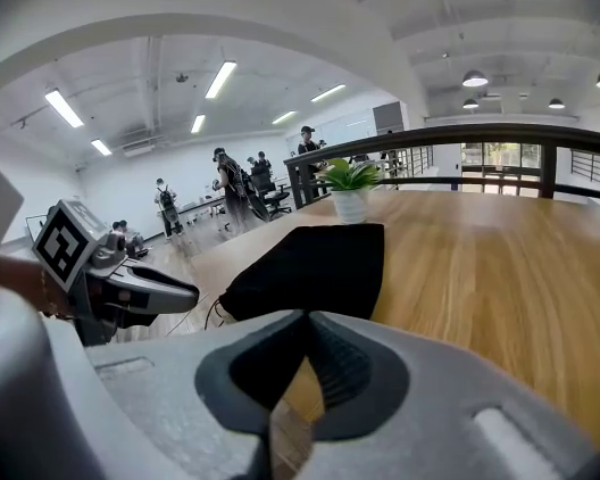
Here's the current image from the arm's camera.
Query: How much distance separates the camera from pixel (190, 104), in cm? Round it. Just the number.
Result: 321
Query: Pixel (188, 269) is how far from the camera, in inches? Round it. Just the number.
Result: 89
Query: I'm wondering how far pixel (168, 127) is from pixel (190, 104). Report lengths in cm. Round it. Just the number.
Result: 130
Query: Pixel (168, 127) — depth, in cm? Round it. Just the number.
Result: 383
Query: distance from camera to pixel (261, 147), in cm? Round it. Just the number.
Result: 535
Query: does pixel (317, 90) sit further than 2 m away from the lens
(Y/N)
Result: Y
